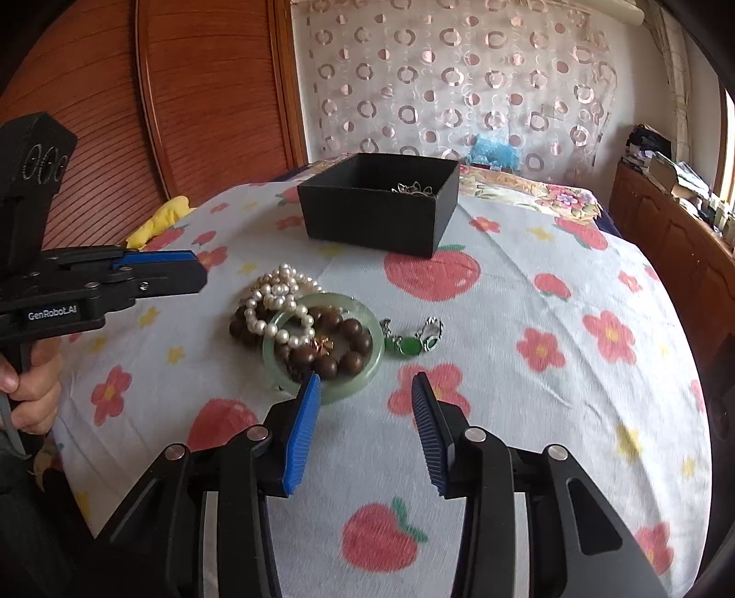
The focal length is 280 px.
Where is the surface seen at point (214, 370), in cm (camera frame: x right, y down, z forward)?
(-10.0, 3.9, 16.5)

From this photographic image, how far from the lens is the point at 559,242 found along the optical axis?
0.247 m

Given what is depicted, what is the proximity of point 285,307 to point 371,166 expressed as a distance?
232mm

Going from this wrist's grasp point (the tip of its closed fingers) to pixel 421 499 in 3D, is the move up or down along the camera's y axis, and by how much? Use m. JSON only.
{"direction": "down", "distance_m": 0.049}

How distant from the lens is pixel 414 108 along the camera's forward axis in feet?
5.352

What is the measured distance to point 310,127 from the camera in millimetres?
1984

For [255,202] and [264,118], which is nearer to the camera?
[255,202]

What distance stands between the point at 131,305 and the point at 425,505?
0.173m

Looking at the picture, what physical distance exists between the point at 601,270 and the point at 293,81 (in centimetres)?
241.8

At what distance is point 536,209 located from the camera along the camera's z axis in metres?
0.933

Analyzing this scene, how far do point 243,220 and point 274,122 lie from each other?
110.8cm

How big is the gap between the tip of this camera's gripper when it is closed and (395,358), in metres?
0.039

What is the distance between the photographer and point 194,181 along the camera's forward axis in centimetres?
80.5

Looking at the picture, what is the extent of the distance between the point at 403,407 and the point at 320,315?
7.6 cm

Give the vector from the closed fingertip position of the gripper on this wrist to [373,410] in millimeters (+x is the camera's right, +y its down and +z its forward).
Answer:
(3, 16, 13)

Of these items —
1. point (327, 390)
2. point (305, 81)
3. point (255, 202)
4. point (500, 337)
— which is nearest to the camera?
point (327, 390)

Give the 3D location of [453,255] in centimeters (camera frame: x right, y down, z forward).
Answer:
(7.6, -4.8, 23.6)

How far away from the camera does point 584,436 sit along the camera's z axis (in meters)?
0.111

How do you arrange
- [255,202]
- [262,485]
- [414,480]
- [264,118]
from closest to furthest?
[262,485], [414,480], [255,202], [264,118]

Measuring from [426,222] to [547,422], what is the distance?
0.537ft

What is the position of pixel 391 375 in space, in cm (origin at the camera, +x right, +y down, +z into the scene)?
(1.4, 3.7, 15.7)

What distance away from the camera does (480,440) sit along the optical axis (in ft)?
0.235

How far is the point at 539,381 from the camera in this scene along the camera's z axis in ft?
0.463

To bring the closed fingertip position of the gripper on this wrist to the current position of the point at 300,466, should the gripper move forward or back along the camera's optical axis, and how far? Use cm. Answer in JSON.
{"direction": "back", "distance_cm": 5.3}

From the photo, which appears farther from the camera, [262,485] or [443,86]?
[443,86]

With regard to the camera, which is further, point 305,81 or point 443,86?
point 305,81

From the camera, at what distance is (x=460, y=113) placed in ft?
5.083
